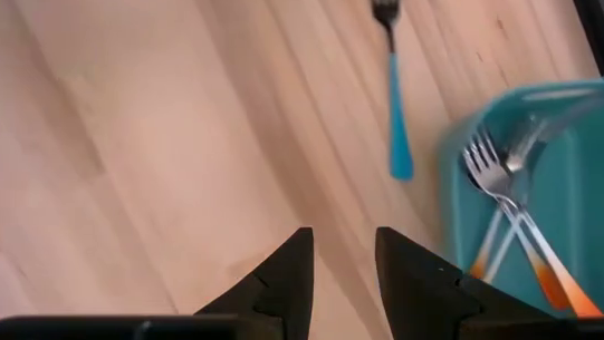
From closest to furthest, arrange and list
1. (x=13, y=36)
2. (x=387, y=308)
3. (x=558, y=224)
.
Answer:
(x=387, y=308) < (x=13, y=36) < (x=558, y=224)

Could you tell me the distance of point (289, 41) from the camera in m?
0.27

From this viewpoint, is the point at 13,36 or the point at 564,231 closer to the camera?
the point at 13,36

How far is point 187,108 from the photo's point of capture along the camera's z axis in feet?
0.88

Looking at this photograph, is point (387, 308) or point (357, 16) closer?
point (387, 308)

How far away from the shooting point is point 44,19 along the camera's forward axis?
262 millimetres

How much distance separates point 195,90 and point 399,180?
0.547 ft

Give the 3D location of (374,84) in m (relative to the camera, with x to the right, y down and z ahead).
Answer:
(0.055, -0.065, 0.275)

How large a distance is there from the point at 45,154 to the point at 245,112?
14.6cm

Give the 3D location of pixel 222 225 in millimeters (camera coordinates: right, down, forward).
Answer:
(-59, 42, 273)

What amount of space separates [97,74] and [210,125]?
8.7cm

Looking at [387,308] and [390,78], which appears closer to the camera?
[387,308]

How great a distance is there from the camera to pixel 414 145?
278mm

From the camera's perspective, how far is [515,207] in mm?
279

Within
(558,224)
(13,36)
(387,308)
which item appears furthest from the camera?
(558,224)

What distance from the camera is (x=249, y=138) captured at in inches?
10.71

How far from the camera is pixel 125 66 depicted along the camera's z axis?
26.6 centimetres

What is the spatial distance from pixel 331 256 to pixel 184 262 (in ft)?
0.36

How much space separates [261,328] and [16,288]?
312 millimetres

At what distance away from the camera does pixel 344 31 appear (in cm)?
27.3

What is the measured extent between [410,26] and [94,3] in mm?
230

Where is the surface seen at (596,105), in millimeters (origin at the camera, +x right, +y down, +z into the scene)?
(200, -44, 236)

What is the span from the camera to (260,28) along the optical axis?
0.27 meters
